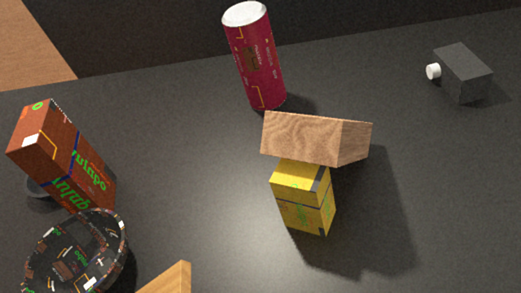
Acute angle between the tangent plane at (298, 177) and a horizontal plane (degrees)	0
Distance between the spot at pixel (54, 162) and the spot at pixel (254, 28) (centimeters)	24.8
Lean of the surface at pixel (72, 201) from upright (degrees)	0
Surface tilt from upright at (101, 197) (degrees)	0
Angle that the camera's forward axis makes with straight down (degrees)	46
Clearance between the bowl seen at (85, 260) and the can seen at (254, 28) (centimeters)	21.8
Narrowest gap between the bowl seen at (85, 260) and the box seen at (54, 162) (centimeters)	0.5
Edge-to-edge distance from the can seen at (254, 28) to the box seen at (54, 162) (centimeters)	20.1
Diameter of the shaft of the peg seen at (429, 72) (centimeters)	1.7
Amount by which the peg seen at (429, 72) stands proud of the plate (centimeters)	1.0
